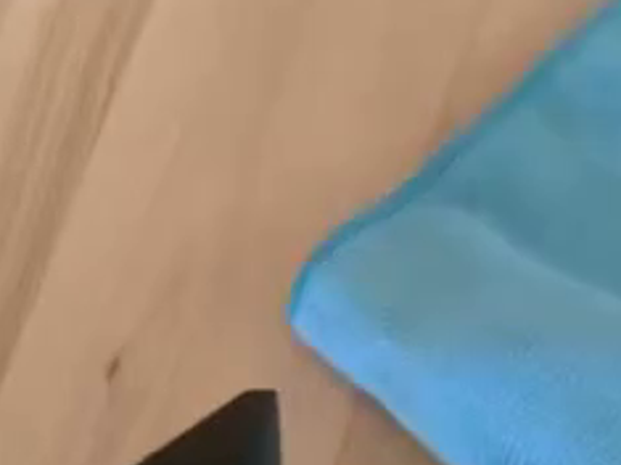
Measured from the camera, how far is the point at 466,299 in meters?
0.199

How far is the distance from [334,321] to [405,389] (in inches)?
0.93

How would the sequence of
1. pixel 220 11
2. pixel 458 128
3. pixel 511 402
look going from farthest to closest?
pixel 220 11 → pixel 458 128 → pixel 511 402

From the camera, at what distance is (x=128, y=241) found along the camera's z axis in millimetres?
238

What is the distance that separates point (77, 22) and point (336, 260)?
11.9cm

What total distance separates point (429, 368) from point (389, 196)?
4.8cm

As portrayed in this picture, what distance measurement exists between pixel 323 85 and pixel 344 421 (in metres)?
0.093

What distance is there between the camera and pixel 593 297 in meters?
0.198

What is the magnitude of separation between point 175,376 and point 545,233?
0.100 metres

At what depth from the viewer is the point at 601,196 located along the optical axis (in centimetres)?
21.0

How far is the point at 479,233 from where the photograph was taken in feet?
0.692

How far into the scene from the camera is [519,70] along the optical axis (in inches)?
8.98

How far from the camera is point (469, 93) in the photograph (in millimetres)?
229

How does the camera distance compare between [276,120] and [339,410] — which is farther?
[276,120]

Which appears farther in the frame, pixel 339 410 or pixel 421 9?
pixel 421 9

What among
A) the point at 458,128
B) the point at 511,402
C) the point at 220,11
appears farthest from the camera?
the point at 220,11

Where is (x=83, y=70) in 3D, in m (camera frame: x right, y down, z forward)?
(-0.066, -0.047, 0.262)

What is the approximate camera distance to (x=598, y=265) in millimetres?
203

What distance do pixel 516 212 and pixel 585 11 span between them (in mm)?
61

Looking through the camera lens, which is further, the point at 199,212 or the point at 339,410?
the point at 199,212

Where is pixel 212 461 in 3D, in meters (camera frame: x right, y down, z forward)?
(-0.010, 0.023, 0.087)

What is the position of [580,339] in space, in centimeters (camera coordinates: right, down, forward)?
(6.2, 2.5, 19.1)

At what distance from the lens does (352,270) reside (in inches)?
8.08
